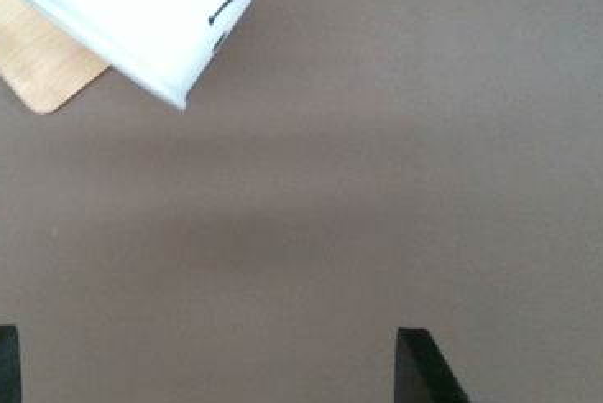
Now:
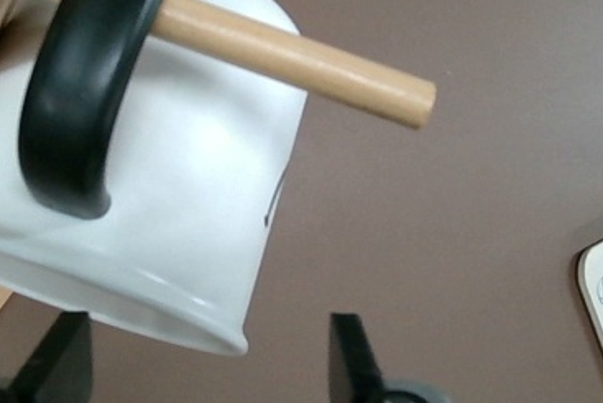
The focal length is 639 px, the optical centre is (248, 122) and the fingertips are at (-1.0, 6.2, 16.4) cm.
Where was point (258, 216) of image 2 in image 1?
[200, 14]
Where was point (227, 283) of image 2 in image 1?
[159, 56]
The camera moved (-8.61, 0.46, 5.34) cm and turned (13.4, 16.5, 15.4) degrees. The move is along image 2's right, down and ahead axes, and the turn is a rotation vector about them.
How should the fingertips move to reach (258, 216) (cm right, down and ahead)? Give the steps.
Same point in image 1: (200, 14)
Lens distortion: small
Without the rotation = (200, 14) rotated by (-13.4, -16.5, -15.4) degrees = (-1, 205)
Shift in x = -1 - 258 = -259 px
Pixels from centre = -1 - 248 = -249 px
Depth = (focal length × move right - pixels from centre × move ahead) / shift = (639 × (-8.61) - (-249) × 5.34) / (-259) = (-5501.79 - (-1329.66)) / (-259) = -4172.13 / (-259) = 16.1 cm
Right of the camera = (x - centre x) × depth / focal length = (258 - 248) × 16.1 / 639 = 0.3 cm
Down from the camera = (y - centre y) × depth / focal length = (216 - 122) × 16.1 / 639 = 2.4 cm
From the fingertips = (right, down, depth) - fingertips = (0.3, 2.4, 16.1) - (-1.0, 6.2, 16.4) = (1.3, -3.8, -0.3) cm
Between the fingers? no
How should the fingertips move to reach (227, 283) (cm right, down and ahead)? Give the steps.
Same point in image 1: (159, 56)
Lens distortion: small
Without the rotation = (159, 56) rotated by (-13.4, -16.5, -15.4) degrees = (-37, 262)
Shift in x = -37 - 227 = -264 px
Pixels from centre = -37 - 248 = -285 px
Depth = (focal length × move right - pixels from centre × move ahead) / shift = (639 × (-8.61) - (-285) × 5.34) / (-264) = (-5501.79 - (-1521.9)) / (-264) = -3979.89 / (-264) = 15.1 cm
Right of the camera = (x - centre x) × depth / focal length = (227 - 248) × 15.1 / 639 = -0.5 cm
Down from the camera = (y - centre y) × depth / focal length = (283 - 122) × 15.1 / 639 = 3.8 cm
From the fingertips = (right, down, depth) - fingertips = (-0.5, 3.8, 15.1) - (-1.0, 6.2, 16.4) = (0.5, -2.4, -1.3) cm
Between the fingers? no
